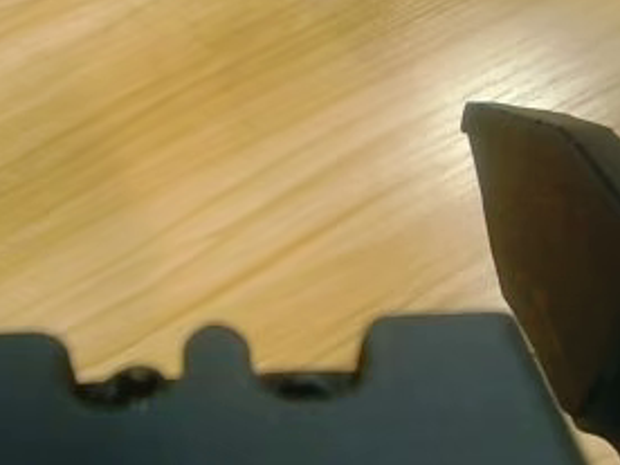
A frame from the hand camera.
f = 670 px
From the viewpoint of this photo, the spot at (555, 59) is 286 mm away.
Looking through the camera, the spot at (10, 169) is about 263 mm away.
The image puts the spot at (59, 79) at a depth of 264 mm.
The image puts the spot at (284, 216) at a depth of 277 mm.
